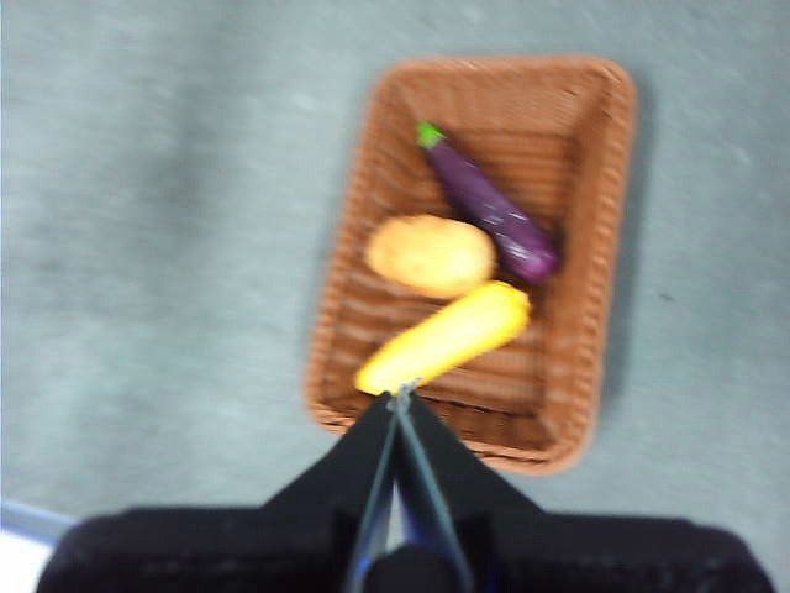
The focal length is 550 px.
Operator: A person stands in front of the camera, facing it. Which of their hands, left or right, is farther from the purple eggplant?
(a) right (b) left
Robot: a
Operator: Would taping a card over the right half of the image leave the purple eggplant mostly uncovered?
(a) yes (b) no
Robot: b
